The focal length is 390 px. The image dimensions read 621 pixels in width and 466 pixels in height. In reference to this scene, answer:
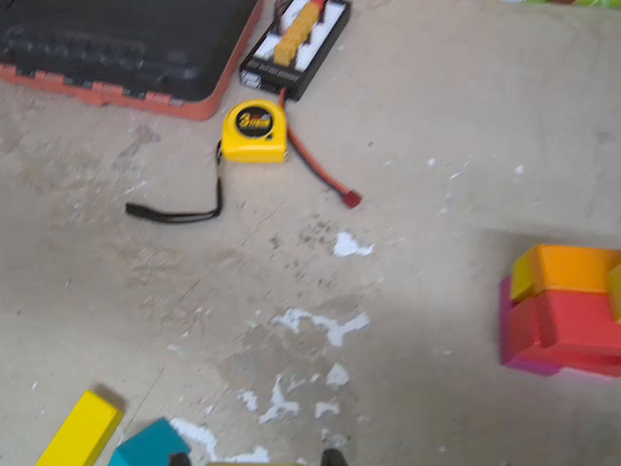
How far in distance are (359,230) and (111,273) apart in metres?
0.206

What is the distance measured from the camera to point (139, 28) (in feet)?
1.157

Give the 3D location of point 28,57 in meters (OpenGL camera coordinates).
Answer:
(-0.276, 0.161, -0.348)

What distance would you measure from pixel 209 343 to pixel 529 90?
37.4 cm

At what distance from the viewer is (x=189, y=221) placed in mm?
319

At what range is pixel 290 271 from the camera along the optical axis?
12.05 inches

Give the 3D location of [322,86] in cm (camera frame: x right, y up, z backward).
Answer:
(0.9, 13.8, -40.9)

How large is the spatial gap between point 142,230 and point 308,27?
0.265m

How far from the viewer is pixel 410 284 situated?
30.8 cm

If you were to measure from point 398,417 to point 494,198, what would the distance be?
7.51 inches

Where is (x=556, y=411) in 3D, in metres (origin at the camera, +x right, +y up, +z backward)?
(0.155, -0.109, -0.271)

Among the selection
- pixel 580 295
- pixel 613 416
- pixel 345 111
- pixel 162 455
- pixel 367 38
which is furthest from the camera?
pixel 367 38

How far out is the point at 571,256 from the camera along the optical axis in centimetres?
26.0

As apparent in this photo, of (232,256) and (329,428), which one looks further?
(232,256)

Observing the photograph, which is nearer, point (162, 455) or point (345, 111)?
point (162, 455)

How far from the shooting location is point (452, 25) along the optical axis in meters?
0.464

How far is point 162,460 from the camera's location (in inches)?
8.68

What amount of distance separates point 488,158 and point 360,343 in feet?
0.655

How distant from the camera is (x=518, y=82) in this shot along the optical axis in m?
0.423

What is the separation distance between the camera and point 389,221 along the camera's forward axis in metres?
0.335

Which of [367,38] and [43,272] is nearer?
[43,272]

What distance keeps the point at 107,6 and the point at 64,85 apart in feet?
0.278

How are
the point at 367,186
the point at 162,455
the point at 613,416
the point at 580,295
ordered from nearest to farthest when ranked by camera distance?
the point at 162,455 → the point at 580,295 → the point at 613,416 → the point at 367,186
